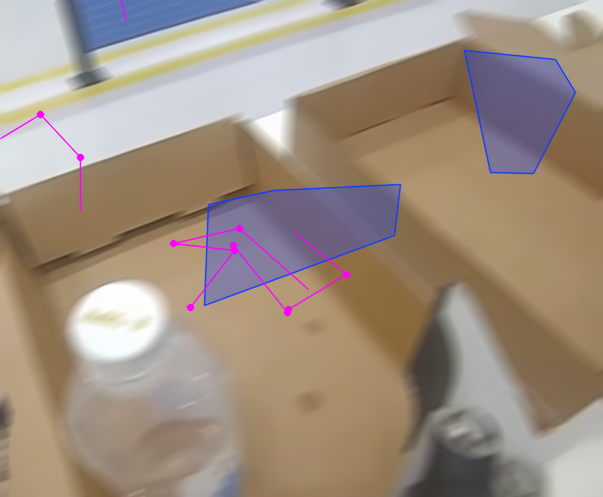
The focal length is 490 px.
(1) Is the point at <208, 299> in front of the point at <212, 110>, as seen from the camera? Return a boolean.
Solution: true
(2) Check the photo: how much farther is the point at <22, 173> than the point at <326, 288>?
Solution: 129.8 cm behind.
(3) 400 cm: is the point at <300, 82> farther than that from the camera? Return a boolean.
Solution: false
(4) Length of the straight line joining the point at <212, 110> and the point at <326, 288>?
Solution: About 175.5 cm, straight-line.
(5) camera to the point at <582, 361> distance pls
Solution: Its depth is about 29.2 cm.
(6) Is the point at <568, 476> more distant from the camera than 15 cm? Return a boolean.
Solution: true
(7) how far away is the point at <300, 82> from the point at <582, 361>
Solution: My estimate is 201.3 cm.
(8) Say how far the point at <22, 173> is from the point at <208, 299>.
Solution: Somewhere around 166.4 cm.
